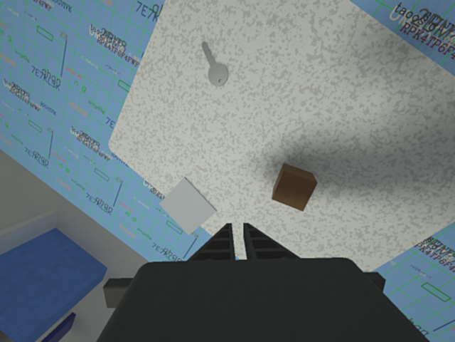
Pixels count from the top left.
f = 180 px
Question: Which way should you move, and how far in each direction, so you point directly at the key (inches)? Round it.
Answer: 1 inch left, then 6 inches up

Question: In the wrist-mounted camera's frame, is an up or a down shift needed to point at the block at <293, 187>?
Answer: up

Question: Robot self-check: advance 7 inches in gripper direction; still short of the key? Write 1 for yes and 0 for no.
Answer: 0

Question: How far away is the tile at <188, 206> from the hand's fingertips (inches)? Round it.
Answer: around 7 inches

